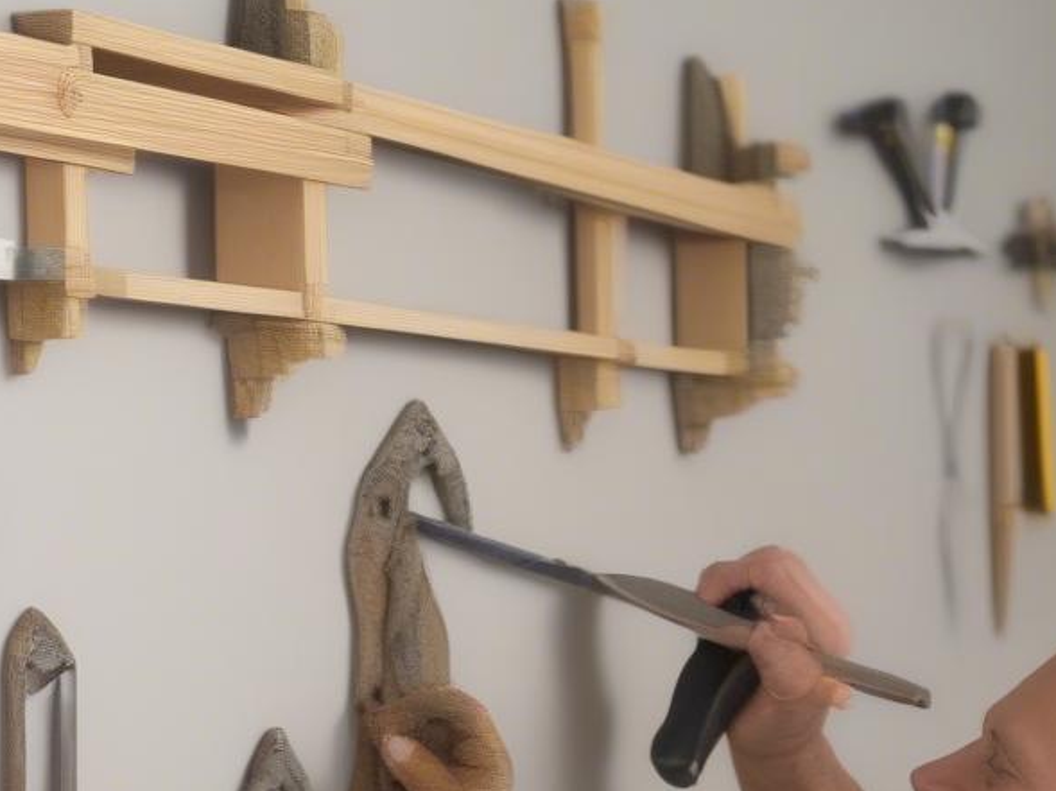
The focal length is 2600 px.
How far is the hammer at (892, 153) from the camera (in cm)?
277.1
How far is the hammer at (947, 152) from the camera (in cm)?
288.1
